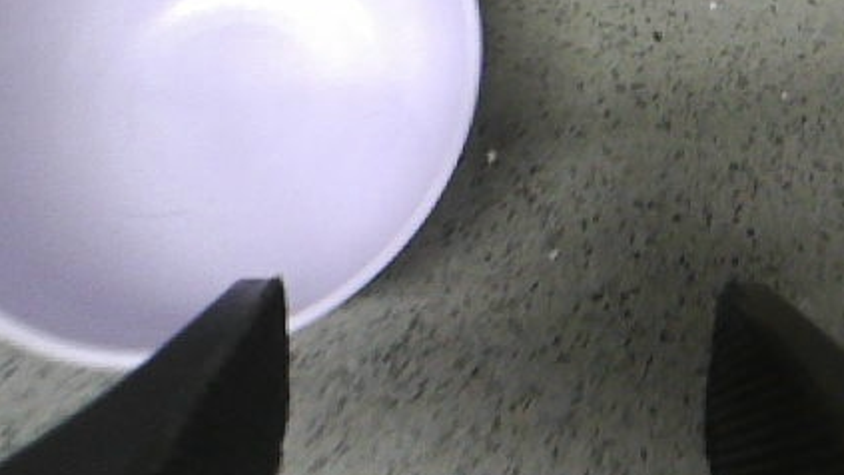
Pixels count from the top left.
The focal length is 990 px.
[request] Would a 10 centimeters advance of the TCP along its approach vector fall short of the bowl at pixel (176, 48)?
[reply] yes
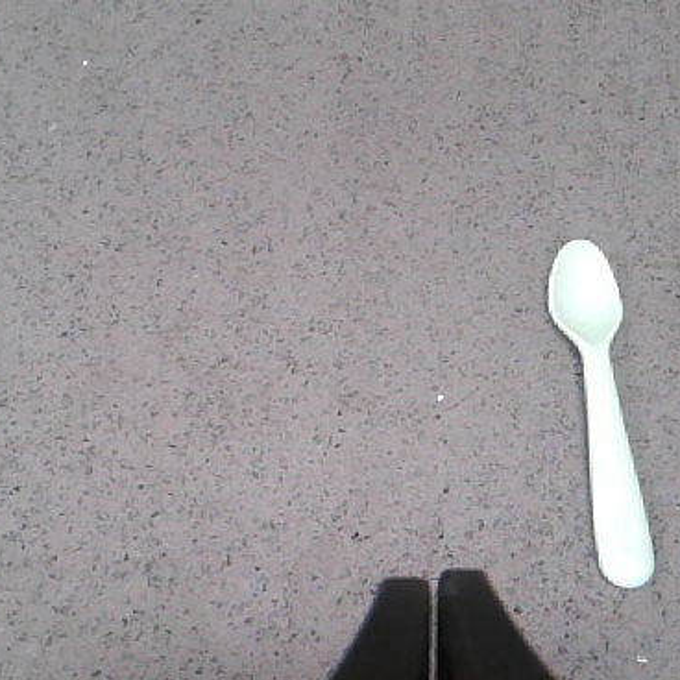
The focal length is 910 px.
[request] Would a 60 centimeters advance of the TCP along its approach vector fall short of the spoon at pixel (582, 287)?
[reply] no
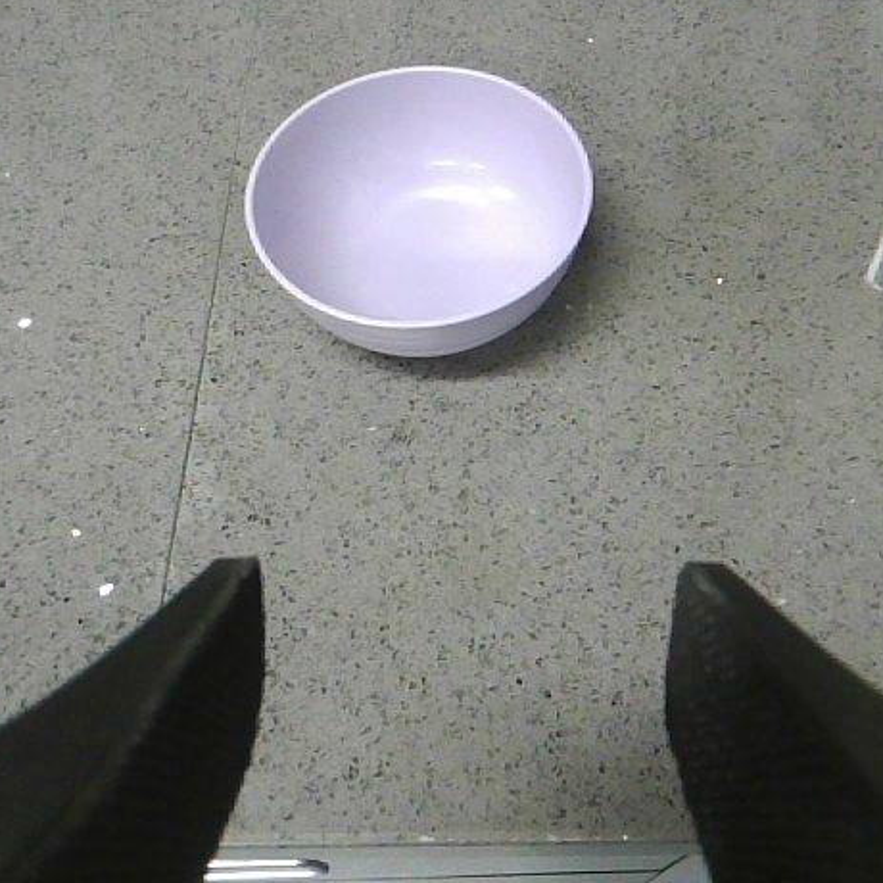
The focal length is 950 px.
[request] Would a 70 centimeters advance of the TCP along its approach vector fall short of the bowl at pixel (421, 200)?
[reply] no
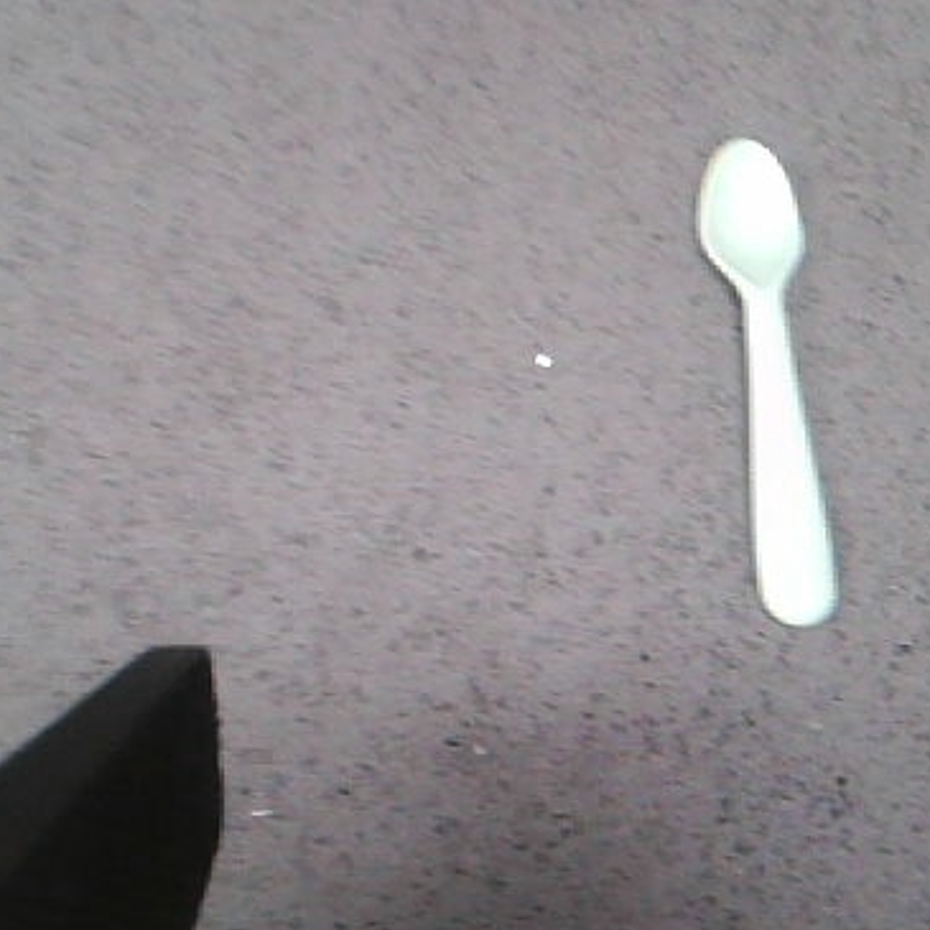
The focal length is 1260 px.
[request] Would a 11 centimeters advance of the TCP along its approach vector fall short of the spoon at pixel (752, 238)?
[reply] yes
